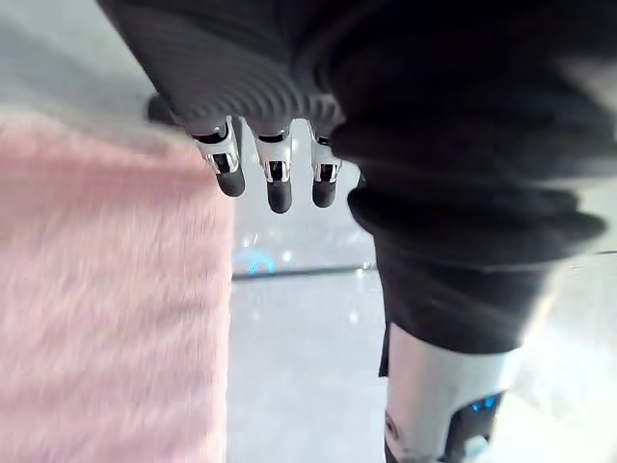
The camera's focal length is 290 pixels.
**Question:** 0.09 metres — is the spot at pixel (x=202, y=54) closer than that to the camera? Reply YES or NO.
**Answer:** YES

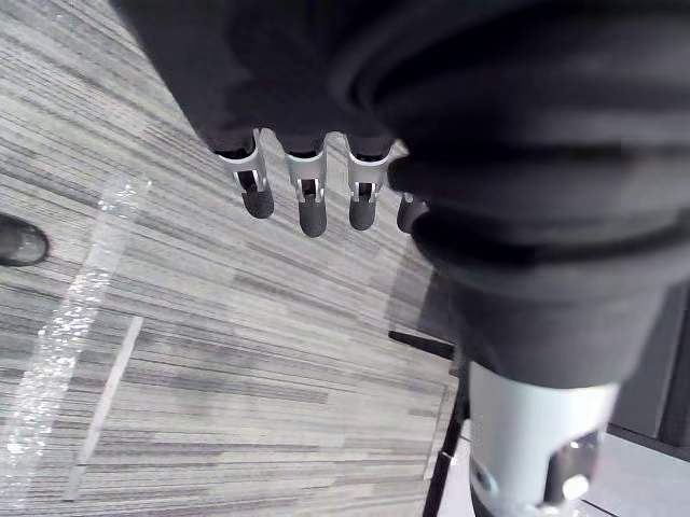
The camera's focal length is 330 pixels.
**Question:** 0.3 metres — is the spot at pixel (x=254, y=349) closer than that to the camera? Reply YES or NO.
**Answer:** NO

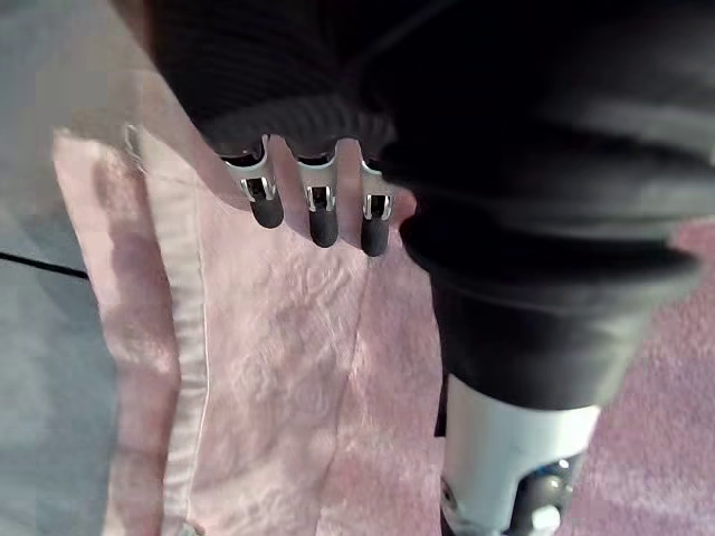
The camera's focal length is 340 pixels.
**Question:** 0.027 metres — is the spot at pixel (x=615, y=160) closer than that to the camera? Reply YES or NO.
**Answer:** NO

